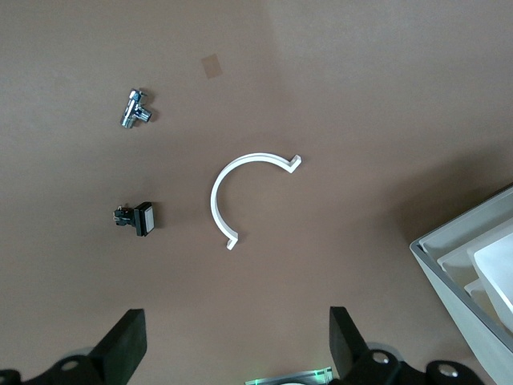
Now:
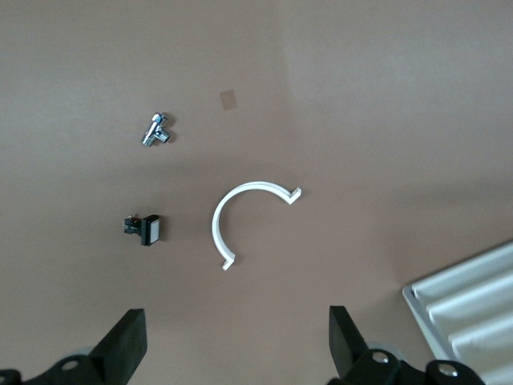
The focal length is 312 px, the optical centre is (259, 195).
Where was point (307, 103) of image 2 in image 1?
[298, 62]
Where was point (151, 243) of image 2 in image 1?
[148, 232]
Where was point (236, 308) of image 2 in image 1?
[244, 286]
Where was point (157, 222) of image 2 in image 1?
[150, 210]
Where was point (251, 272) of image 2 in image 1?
[256, 248]
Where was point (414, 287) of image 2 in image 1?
[421, 242]
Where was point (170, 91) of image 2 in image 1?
[144, 62]
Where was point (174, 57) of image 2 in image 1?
[144, 22]
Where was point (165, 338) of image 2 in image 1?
[175, 326]
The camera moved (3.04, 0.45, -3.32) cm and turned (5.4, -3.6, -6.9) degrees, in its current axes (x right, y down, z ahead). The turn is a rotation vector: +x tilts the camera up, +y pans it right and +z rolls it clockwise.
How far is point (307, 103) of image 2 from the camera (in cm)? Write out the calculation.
Same point in image 1: (298, 62)
Lens distortion: small
Corrected for the turn = (298, 62) rotated by (-5.4, 3.6, 6.9) degrees = (330, 101)
Disparity in x = 330 - 307 = 23 px
Pixels from centre = 330 - 259 = 71 px
Depth = (focal length * move right - pixels from centre * move ahead) / disparity = (312 * 3.04 - 71 * (-3.32)) / 23 = (948.48 - (-235.72)) / 23 = 1184.2 / 23 = 51.5 cm
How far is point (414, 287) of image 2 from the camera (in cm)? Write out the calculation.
Same point in image 1: (421, 242)
Lens distortion: small
Corrected for the turn = (421, 242) rotated by (-5.4, 3.6, 6.9) degrees = (442, 296)
Disparity in x = 442 - 414 = 28 px
Pixels from centre = 442 - 259 = 183 px
Depth = (focal length * move right - pixels from centre * move ahead) / disparity = (312 * 3.04 - 183 * (-3.32)) / 28 = (948.48 - (-607.56)) / 28 = 1556.04 / 28 = 55.6 cm
